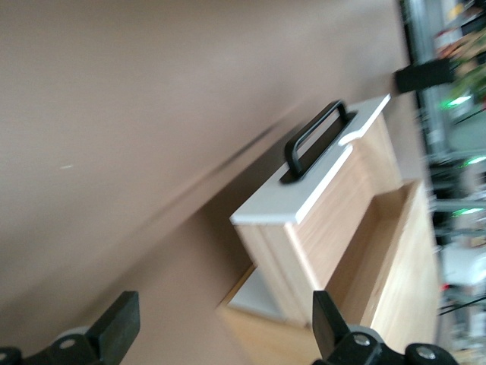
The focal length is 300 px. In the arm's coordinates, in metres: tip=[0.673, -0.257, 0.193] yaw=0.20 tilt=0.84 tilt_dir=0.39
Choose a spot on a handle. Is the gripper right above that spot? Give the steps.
Handle: at (299, 167)
Spot straight below the gripper: (89, 255)
Offset right in the picture ≈ 0.157 m
Offset up in the picture ≈ 0.089 m
Picture right, in the arm's axes = (cos(yaw), sin(yaw)) = (cos(0.20), sin(0.20)) = (0.980, 0.199)
Picture up, in the arm's axes = (-sin(yaw), cos(yaw)) = (-0.199, 0.980)
Move = offset right × picture right + offset up × picture up = 0.157 × (0.980, 0.199) + 0.089 × (-0.199, 0.980) = (0.136, 0.118) m
New position = tip + move = (0.673, -0.257) + (0.136, 0.118) = (0.809, -0.139) m
Length of the move = √(0.136² + 0.118²) = 0.180 m
Lined up (within 0.02 m)? 0.180 ≥ 0.02, so no
